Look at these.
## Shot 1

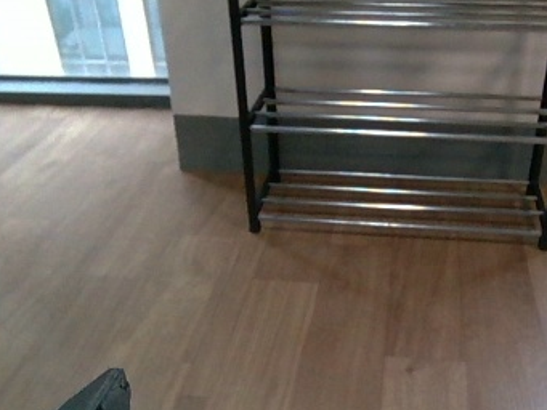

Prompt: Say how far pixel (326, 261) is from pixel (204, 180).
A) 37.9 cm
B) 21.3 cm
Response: A

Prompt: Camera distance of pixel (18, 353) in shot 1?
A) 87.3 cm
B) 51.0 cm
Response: A

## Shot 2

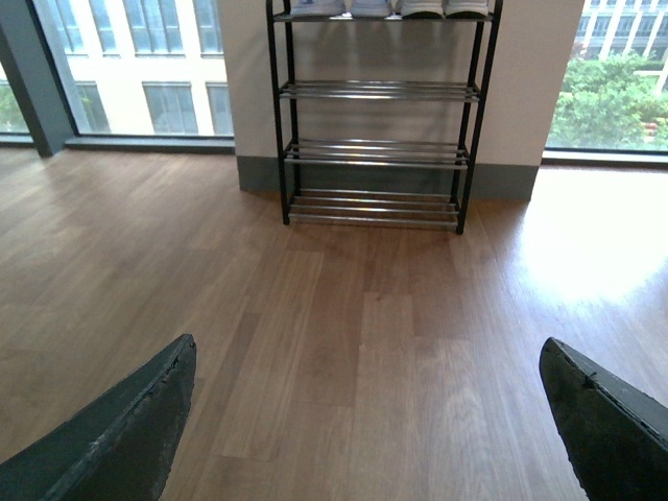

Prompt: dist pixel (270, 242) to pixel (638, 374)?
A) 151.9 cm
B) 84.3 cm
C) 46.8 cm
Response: B

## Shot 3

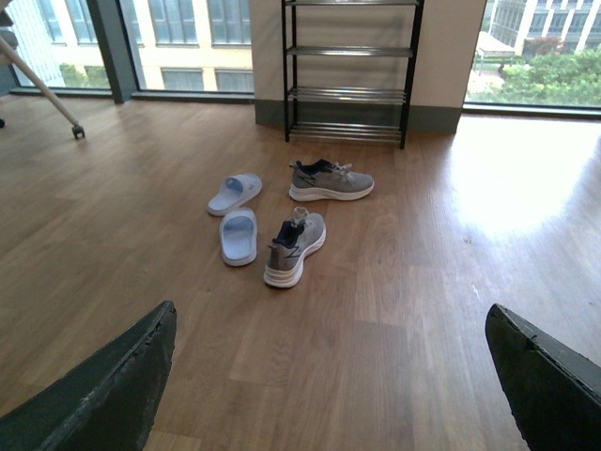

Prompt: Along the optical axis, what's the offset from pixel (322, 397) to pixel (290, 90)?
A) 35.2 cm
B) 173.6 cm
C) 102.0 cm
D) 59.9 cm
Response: C

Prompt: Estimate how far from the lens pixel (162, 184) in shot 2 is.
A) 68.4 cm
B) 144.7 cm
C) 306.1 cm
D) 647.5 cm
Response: B

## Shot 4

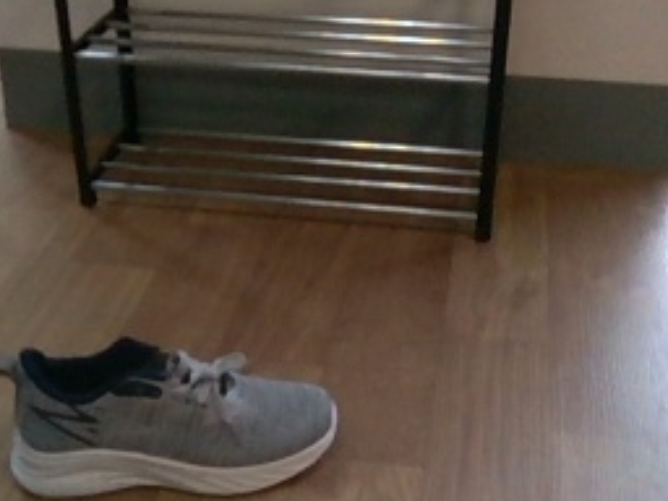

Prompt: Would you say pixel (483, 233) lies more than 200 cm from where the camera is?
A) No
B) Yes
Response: A

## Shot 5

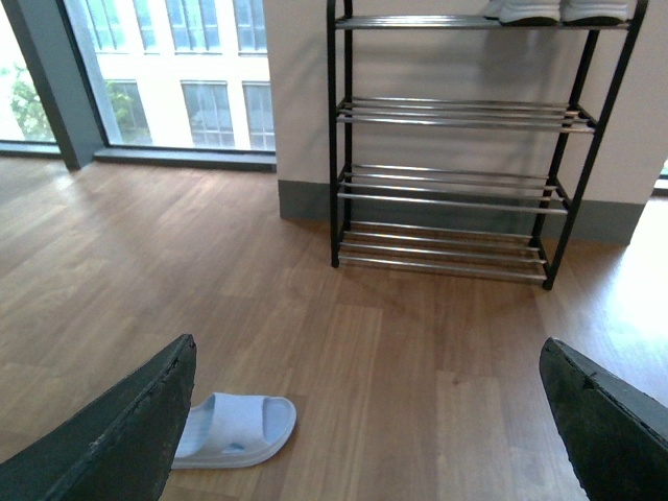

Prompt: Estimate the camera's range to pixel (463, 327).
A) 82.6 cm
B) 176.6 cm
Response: A

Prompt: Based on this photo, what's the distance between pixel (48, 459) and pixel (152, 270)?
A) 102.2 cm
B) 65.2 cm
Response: A

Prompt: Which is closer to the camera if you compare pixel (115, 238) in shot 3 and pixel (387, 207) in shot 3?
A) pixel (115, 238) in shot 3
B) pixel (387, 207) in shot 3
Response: A

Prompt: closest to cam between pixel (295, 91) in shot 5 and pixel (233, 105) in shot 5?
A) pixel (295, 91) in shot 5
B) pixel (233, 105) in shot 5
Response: A

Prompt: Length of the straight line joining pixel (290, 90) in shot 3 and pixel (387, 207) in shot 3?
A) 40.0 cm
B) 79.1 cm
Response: B

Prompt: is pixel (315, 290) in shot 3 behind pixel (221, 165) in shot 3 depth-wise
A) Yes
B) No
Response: B

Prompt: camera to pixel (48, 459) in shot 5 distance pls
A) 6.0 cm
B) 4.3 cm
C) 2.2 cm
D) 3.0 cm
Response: A

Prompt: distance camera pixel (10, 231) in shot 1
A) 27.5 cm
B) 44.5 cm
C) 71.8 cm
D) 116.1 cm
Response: D

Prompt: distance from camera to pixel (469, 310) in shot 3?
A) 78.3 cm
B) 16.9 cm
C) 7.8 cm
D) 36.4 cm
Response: A

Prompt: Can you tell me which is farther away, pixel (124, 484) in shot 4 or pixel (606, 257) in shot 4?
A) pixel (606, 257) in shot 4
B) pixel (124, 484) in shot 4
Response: A

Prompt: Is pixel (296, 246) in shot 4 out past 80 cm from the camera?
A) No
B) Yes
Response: B

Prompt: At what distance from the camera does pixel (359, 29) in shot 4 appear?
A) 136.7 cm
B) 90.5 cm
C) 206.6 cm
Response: A

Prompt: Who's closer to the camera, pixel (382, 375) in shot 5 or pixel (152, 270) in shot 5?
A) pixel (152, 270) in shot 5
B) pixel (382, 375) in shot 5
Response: B

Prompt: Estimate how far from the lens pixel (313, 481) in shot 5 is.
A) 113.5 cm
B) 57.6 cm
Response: B

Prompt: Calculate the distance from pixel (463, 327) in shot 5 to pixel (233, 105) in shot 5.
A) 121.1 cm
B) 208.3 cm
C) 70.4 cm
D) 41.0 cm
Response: A

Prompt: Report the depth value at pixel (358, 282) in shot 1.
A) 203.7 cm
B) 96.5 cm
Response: B

